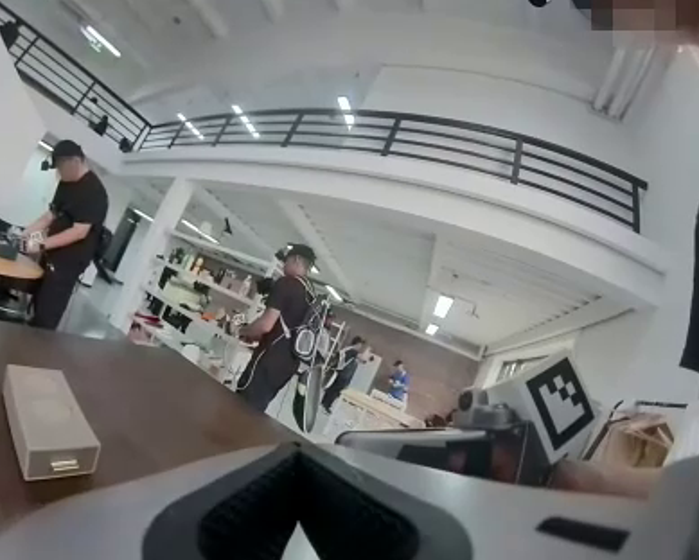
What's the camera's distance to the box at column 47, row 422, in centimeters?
22.0 cm

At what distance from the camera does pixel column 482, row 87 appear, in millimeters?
2959 mm

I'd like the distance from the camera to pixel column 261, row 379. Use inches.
58.0 in

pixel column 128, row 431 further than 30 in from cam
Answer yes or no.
no

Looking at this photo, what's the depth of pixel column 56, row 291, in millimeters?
1255 mm

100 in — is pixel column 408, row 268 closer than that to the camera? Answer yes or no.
no

